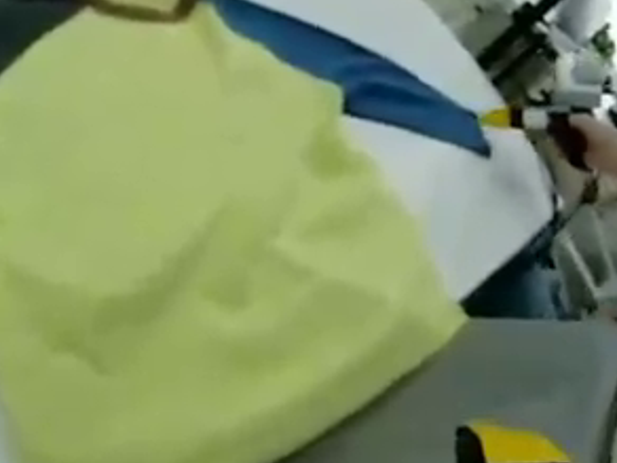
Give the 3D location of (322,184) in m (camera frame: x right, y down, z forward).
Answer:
(0.012, -0.037, 0.360)

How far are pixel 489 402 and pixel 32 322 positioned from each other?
1.008 feet

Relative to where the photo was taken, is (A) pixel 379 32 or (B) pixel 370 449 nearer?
(B) pixel 370 449

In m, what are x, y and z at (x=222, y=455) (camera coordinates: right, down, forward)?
(-0.042, 0.124, 0.223)

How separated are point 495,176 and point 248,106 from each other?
37.8 cm

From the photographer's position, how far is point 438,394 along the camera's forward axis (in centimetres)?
32.3

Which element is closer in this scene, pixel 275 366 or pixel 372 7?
pixel 275 366

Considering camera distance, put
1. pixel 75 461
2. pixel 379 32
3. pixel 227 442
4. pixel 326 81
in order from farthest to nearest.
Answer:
pixel 379 32 → pixel 326 81 → pixel 227 442 → pixel 75 461

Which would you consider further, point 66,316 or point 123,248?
point 123,248

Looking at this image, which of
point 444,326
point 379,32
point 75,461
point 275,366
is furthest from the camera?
point 379,32

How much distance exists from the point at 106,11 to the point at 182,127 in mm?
137

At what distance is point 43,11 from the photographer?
0.281 meters

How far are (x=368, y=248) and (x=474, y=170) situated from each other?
268mm

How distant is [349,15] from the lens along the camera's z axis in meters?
0.564

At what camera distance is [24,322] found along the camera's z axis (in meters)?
0.180

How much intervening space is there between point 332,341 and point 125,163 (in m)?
0.179

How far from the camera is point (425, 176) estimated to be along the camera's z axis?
464mm

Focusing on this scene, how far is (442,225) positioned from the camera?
44.2cm

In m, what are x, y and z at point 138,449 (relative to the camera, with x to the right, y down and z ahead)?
(-0.081, 0.110, 0.195)

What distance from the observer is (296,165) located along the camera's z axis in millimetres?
346

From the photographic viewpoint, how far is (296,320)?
0.287 m

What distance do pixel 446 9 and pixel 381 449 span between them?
3.970 m

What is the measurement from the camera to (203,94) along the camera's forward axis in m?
0.336
